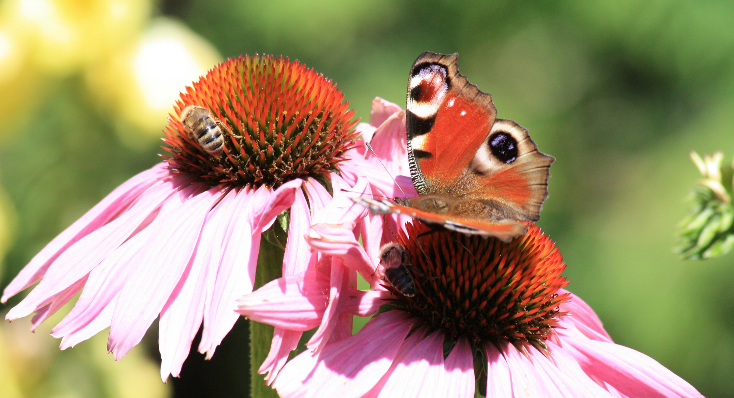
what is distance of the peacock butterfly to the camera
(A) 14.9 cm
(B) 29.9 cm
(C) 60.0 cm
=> (A) 14.9 cm
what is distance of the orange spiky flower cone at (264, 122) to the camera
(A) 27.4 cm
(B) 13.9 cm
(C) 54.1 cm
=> (B) 13.9 cm
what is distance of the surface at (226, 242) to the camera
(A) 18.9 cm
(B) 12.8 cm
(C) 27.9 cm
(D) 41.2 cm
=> (B) 12.8 cm
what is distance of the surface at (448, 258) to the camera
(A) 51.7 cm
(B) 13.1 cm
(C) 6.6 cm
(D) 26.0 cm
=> (B) 13.1 cm
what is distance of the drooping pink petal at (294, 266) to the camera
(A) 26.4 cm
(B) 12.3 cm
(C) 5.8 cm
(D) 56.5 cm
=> (B) 12.3 cm
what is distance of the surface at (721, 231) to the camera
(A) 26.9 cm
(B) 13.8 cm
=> (B) 13.8 cm
